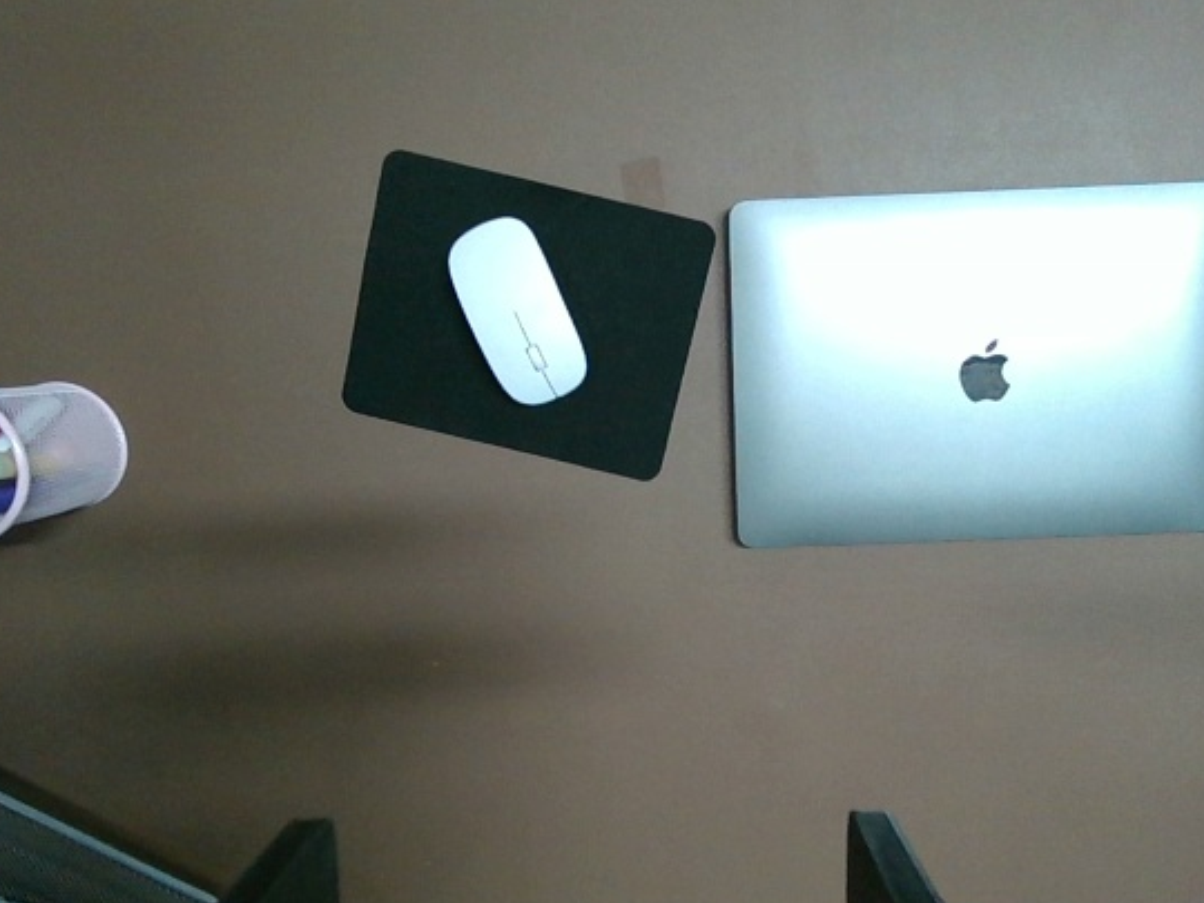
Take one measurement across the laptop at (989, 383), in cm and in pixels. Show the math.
Physical size ≈ 20.9 cm
Endpoints: (982, 193), (996, 538)
Size in pixels = √((996 − 982)² + (538 − 193)²) = 345 px
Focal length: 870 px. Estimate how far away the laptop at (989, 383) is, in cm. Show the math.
Distance = focal length × physical size ÷ size in pixels = 870 × 20.9 ÷ 345 = 52.7 cm
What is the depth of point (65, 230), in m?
0.53
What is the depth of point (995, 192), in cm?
50.8
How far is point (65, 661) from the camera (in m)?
0.58
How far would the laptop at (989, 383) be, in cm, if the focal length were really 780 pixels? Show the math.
Distance = focal length × physical size ÷ size in pixels = 780 × 20.9 ÷ 345 = 47.3 cm
